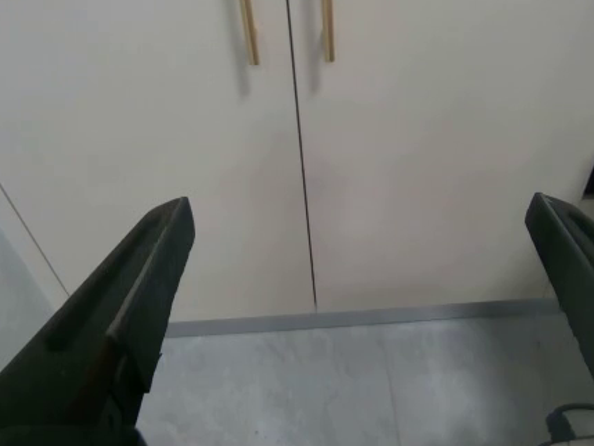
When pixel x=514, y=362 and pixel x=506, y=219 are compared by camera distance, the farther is pixel x=514, y=362.
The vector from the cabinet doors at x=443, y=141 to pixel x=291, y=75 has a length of 21.8 cm.
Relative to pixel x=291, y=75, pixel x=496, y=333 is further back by 32.0 cm.
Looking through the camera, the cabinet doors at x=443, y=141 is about 59.3 cm away.
